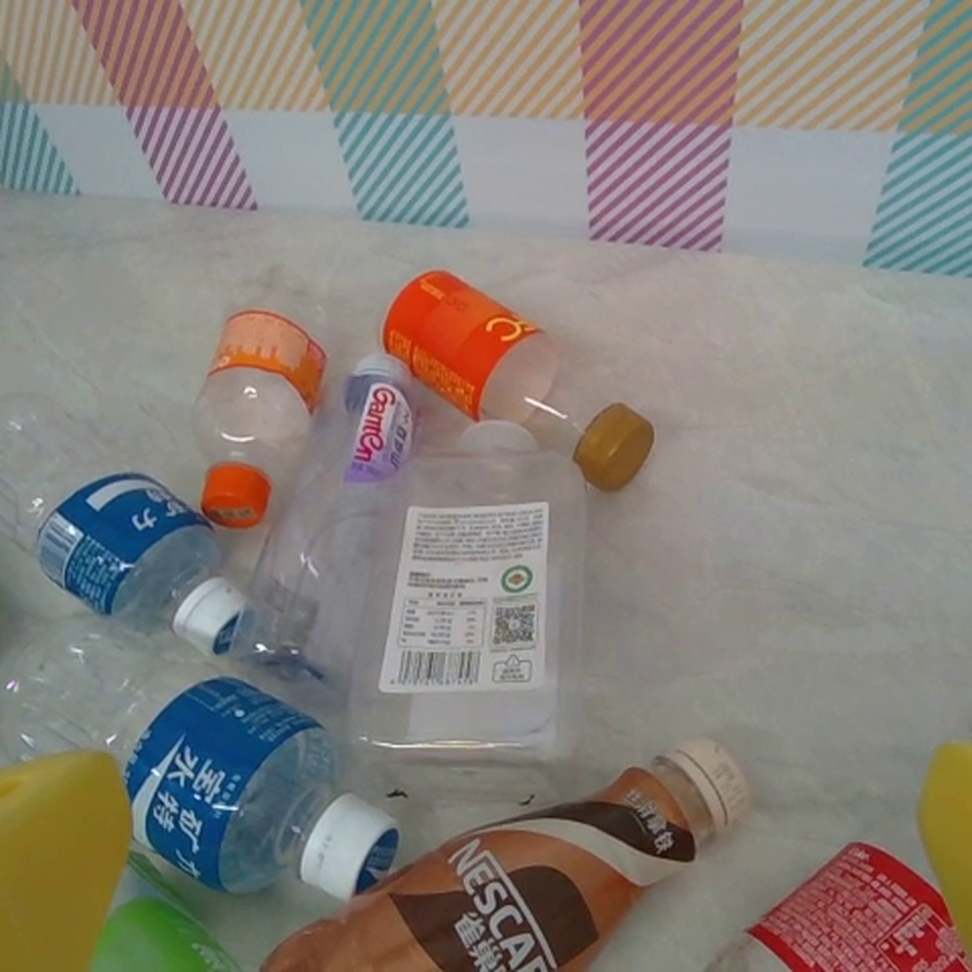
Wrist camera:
Q1. If the image is read out row by row starting from the top, is the brown bottle at pixel (529, 892) reached after the orange-labelled bottle at pixel (466, 345)? Answer in JSON.
A1. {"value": "yes"}

Q2. Sweeping upward from the bottom border of the picture, would the brown bottle at pixel (529, 892) be reached before the orange-labelled bottle at pixel (466, 345)? Answer in JSON.
A2. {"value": "yes"}

Q3. A list sorted from nearest to farthest from the camera puts the brown bottle at pixel (529, 892) before the orange-labelled bottle at pixel (466, 345). Is that order wrong or correct? Answer in JSON.
A3. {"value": "correct"}

